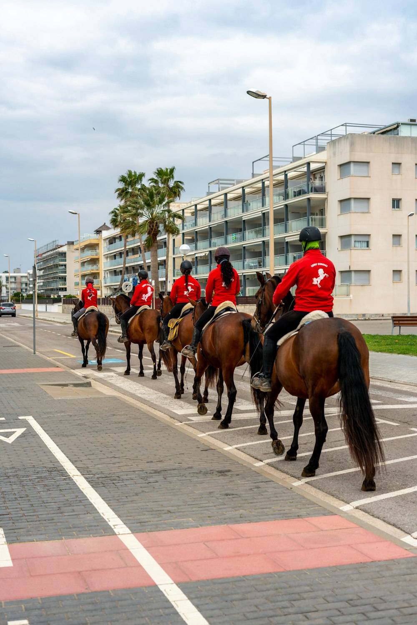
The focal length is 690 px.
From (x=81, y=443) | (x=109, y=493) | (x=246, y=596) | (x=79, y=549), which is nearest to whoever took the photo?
(x=246, y=596)

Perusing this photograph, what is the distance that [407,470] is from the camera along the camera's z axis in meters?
7.19

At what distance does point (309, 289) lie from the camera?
748 centimetres

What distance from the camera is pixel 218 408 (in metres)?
10.6

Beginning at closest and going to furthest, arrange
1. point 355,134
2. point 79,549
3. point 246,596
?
point 246,596 < point 79,549 < point 355,134

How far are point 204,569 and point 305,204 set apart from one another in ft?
178

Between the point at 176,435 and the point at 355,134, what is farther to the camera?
the point at 355,134

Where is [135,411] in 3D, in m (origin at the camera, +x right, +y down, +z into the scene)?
(-1.22, 1.66, 11.49)

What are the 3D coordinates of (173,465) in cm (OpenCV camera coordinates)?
(-39, 168, 754)

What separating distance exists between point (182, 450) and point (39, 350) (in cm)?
1963

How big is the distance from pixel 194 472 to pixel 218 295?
3.92 metres

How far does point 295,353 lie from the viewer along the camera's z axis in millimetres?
7250

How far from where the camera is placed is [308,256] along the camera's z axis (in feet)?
24.8

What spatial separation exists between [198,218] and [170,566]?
2911 inches

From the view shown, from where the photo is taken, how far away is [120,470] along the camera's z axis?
288 inches

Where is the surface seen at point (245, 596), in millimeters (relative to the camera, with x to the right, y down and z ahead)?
(220, 1673, 4059)

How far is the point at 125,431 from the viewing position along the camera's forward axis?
962cm

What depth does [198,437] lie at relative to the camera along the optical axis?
9.25 m

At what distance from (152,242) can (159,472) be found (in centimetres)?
4532

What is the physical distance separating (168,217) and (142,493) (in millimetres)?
47632

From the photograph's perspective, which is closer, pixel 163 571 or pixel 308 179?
pixel 163 571

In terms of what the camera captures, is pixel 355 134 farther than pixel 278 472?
Yes

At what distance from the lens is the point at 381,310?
52.2m
